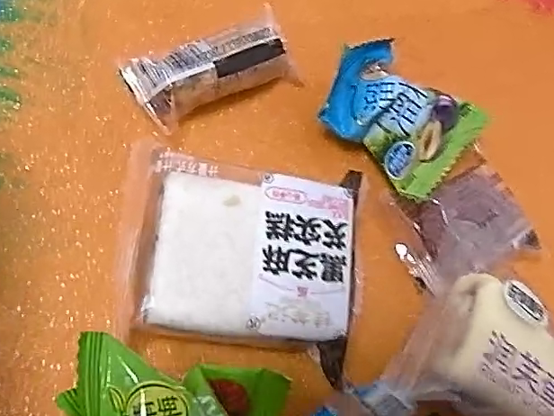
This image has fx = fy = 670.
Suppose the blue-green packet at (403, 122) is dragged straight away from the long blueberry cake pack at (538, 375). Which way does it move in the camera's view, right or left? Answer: left
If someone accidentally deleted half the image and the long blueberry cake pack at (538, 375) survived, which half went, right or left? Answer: left
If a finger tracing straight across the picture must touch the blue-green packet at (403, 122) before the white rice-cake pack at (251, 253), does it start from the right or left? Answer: right
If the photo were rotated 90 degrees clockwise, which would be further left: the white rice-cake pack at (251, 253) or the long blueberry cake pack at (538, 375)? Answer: the long blueberry cake pack
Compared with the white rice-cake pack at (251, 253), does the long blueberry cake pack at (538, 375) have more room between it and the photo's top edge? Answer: yes
